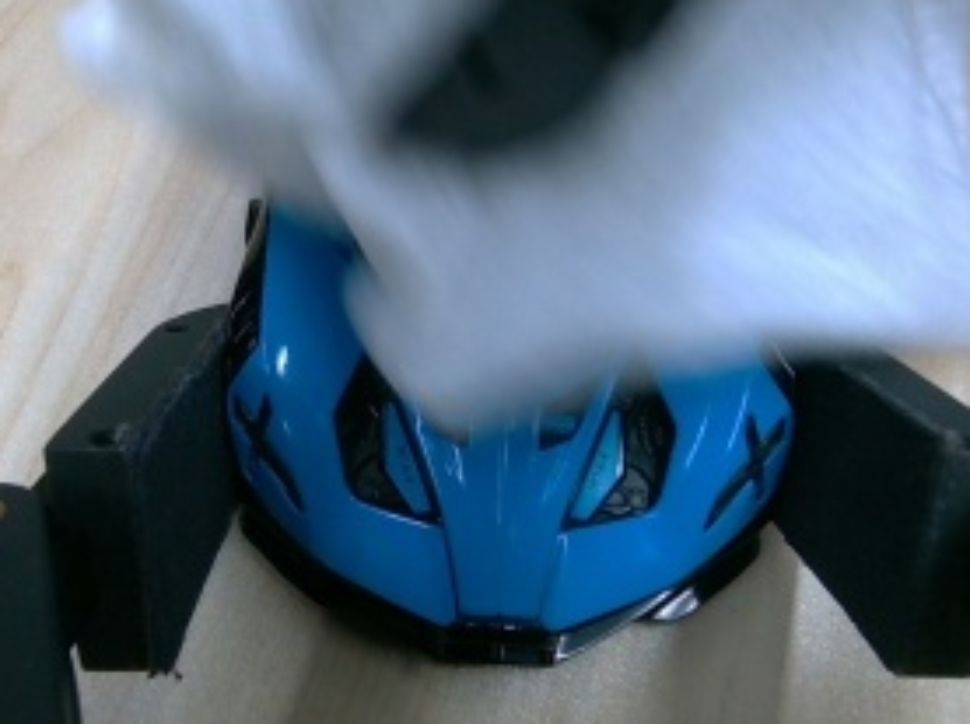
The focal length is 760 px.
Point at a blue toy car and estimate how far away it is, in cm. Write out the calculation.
Pixel: (527, 533)
Endpoints: (228, 394), (755, 551)
Size in the image = sqrt((755 - 228)^2 + (551 - 394)^2) = 550 px
Actual size: about 5.9 cm
Depth = focal length * actual size / size in the image = 760 * 5.9 / 550 = 8.2 cm
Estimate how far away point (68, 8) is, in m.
0.148
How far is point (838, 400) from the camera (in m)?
0.075
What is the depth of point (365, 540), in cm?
7.7
